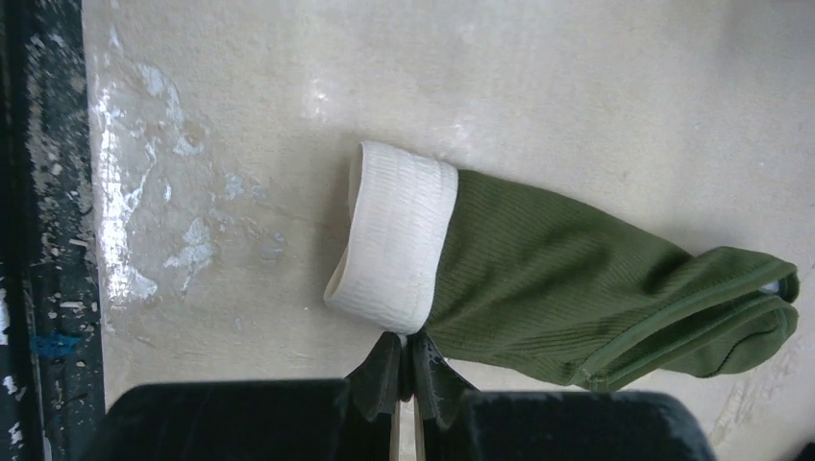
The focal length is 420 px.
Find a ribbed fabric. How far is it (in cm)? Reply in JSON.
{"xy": [381, 288], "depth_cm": 12.6}
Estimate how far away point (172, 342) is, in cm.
14.7
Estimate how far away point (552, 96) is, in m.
0.166
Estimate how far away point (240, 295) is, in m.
0.150
